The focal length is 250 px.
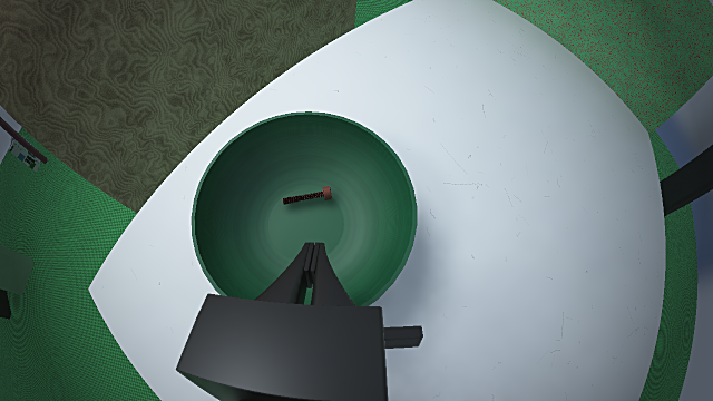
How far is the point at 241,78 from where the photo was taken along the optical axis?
2.028 feet

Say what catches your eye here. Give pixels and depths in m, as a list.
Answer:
- bolt [310,196]: 0.206 m
- bowl [274,232]: 0.200 m

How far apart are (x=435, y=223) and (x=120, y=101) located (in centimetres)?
61.4

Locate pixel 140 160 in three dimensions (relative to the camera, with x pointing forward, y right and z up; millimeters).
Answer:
(469, -536, 98)

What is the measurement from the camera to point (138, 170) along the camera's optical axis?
476 mm

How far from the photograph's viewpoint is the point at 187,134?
570 millimetres

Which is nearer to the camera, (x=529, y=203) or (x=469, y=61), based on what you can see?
(x=529, y=203)

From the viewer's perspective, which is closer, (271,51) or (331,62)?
(331,62)

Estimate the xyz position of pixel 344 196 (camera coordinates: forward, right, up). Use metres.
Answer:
(0.216, -0.010, 0.003)

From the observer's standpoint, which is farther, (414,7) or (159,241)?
(414,7)

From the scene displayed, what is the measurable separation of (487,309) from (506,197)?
0.116 meters

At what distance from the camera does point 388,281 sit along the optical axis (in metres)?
0.150

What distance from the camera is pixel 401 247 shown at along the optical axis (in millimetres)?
169

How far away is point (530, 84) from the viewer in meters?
0.327

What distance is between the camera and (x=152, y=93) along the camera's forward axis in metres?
0.400

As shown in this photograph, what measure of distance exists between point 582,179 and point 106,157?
0.887 metres

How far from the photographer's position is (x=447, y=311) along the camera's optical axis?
18.8 cm

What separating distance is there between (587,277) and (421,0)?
22.43 inches
